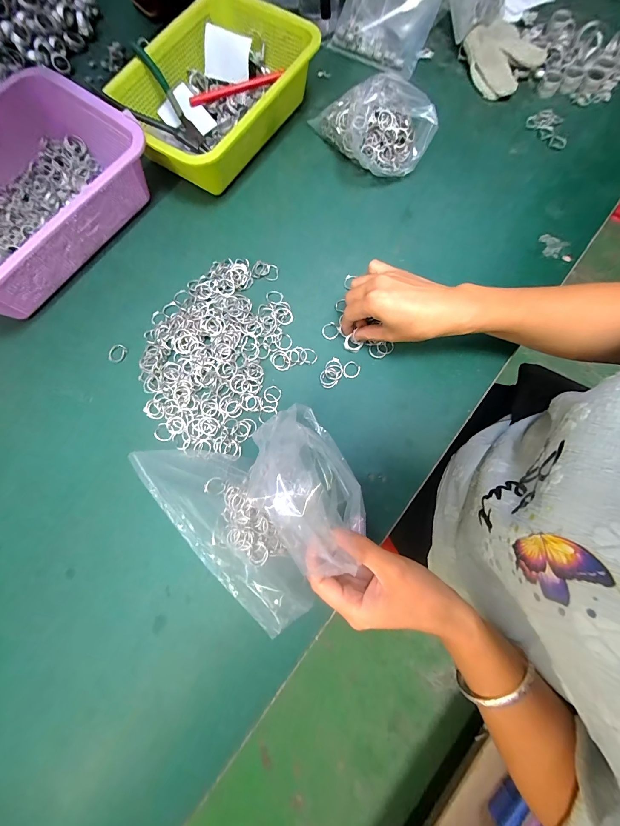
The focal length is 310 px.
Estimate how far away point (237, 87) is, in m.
0.431
